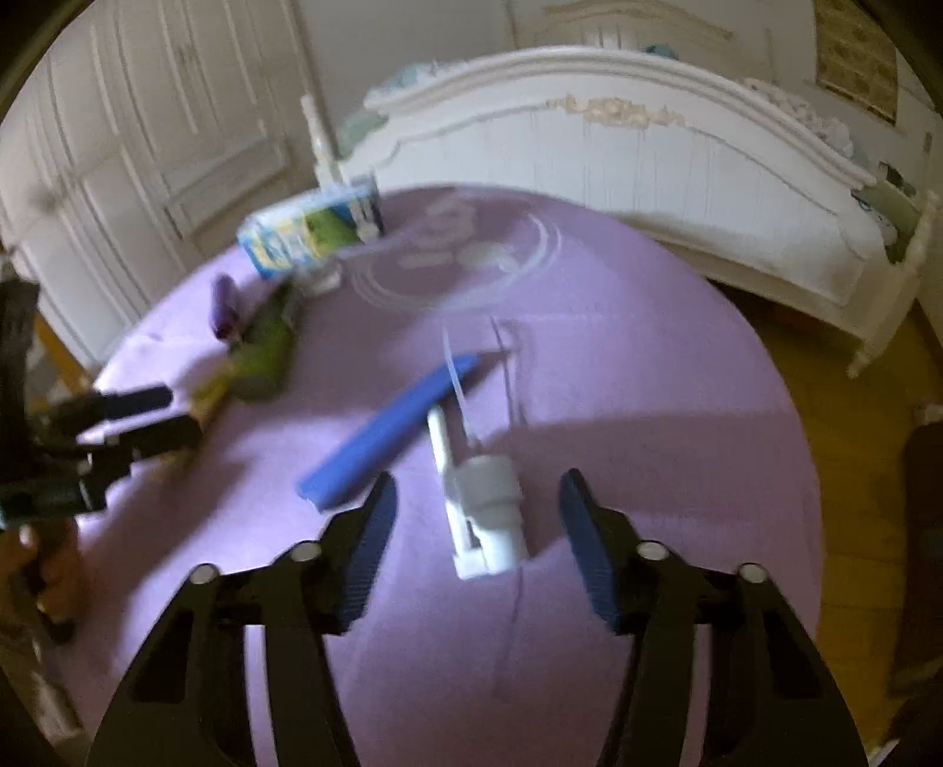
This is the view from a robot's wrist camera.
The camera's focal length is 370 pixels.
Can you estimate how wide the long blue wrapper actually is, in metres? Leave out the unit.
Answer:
0.016
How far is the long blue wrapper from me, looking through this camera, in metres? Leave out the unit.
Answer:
0.137
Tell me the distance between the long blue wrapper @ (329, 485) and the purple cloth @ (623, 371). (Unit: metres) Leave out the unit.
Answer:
0.140
